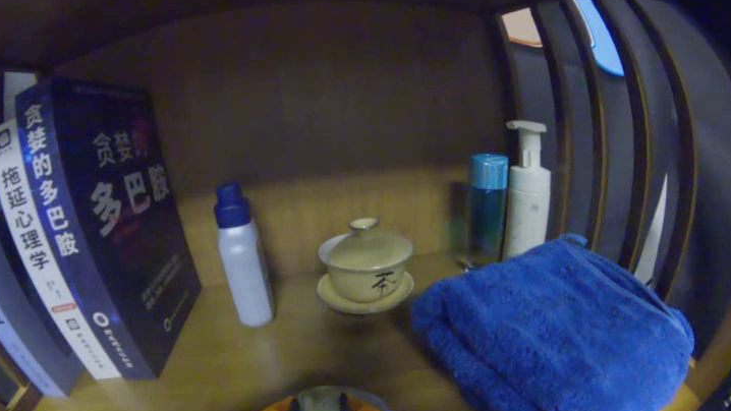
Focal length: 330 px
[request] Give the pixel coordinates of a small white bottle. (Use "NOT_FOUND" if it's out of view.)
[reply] (242,252)
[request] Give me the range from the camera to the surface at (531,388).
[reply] 12.3 centimeters
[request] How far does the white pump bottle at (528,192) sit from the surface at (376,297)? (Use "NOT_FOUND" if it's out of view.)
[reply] 19.1 centimeters
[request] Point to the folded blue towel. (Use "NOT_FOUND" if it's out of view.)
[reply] (558,349)
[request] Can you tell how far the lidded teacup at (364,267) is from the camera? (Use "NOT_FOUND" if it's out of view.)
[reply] 24.9 centimeters
